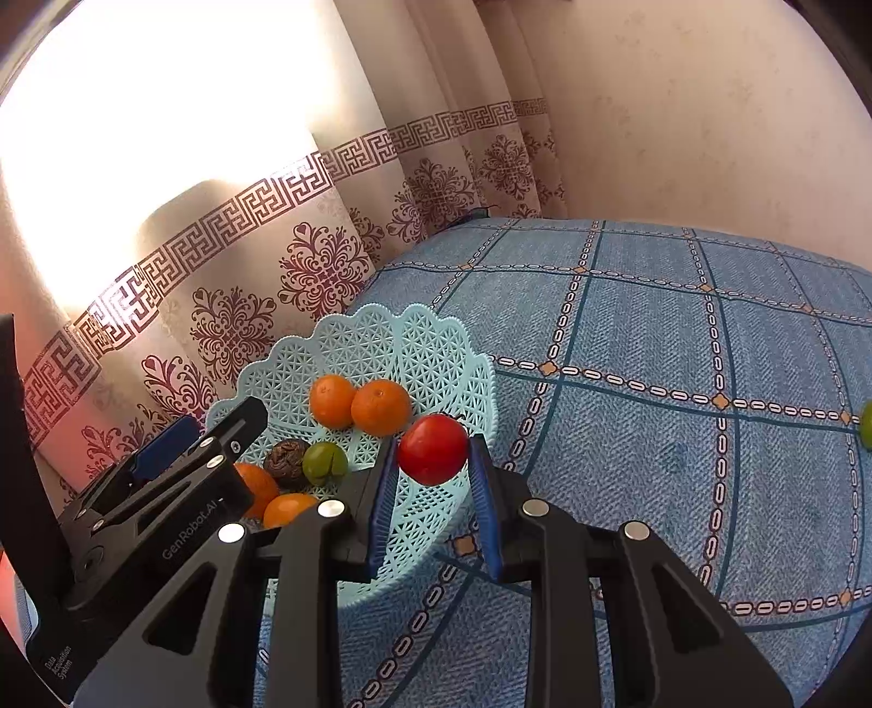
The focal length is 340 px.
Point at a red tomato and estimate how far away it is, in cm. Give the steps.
Pixel: (431, 453)
Opposite edges: (411, 478), (456, 421)
Size in the image = √((456 − 411)² + (478 − 421)²) = 73 px
Physical size ≈ 2.5 cm
Distance = focal length × physical size ÷ size in the image = 340 × 2.5 ÷ 73 = 11.6 cm
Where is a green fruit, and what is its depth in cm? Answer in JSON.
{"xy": [325, 458], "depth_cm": 18.9}
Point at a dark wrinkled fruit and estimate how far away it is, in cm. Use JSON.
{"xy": [283, 461], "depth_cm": 20.0}
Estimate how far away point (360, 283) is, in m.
0.422
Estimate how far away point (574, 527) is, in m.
0.066
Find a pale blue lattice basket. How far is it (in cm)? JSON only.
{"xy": [422, 350], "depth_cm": 23.1}
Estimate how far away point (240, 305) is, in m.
0.361
